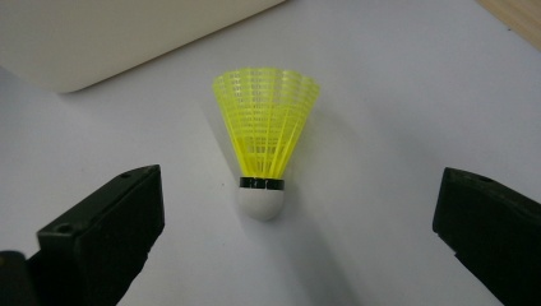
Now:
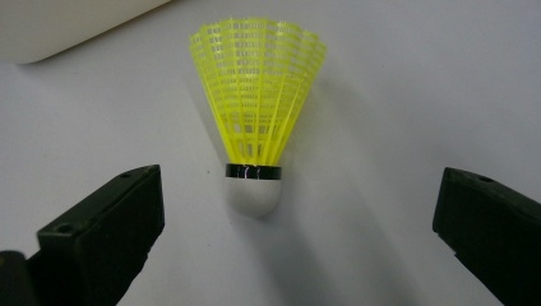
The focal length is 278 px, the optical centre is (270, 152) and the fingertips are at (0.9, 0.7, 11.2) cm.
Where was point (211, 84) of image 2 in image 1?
[230, 115]
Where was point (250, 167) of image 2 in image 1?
[260, 179]
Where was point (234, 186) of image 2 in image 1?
[246, 195]
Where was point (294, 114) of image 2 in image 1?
[294, 138]
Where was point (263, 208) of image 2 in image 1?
[270, 213]
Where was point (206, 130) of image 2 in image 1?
[220, 150]
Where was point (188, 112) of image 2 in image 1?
[205, 135]
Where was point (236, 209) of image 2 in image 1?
[247, 214]
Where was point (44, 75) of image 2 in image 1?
[81, 102]
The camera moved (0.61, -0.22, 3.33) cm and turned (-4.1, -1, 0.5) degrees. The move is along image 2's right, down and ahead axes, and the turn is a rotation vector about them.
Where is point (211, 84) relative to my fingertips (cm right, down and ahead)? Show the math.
Match in image 1: (230, 115)
Lens distortion: small
With the camera's turn undone = (230, 115) rotated by (4.1, 1, -0.5) degrees = (234, 95)
Parallax in x = 234 - 211 = 23 px
Pixels from centre = 234 - 270 = -36 px
Depth = (focal length * move right - pixels from centre * move ahead) / parallax = (278 * 0.61 - (-36) * 3.33) / 23 = (169.58 - (-119.88)) / 23 = 289.46 / 23 = 12.6 cm
Right of the camera = (x - centre x) * depth / focal length = (211 - 270) * 12.6 / 278 = -2.7 cm
Down from the camera = (y - centre y) * depth / focal length = (84 - 152) * 12.6 / 278 = -3.1 cm
Offset = (right, down, depth) - fingertips = (-2.7, -3.1, 12.6) - (0.9, 0.7, 11.2) = (-3.6, -3.8, 1.4) cm
Would closing now pinch that exact spot? no
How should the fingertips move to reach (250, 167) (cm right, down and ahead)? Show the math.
Match in image 1: (260, 179)
Lens distortion: small
With the camera's turn undone = (260, 179) rotated by (4.1, 1, -0.5) degrees = (265, 159)
Parallax in x = 265 - 250 = 15 px
Pixels from centre = 265 - 270 = -5 px
Depth = (focal length * move right - pixels from centre * move ahead) / parallax = (278 * 0.61 - (-5) * 3.33) / 15 = (169.58 - (-16.65)) / 15 = 186.23 / 15 = 12.4 cm
Right of the camera = (x - centre x) * depth / focal length = (250 - 270) * 12.4 / 278 = -0.9 cm
Down from the camera = (y - centre y) * depth / focal length = (167 - 152) * 12.4 / 278 = 0.7 cm
Offset = (right, down, depth) - fingertips = (-0.9, 0.7, 12.4) - (0.9, 0.7, 11.2) = (-1.8, 0.0, 1.2) cm
Would closing now pinch that exact spot? maybe
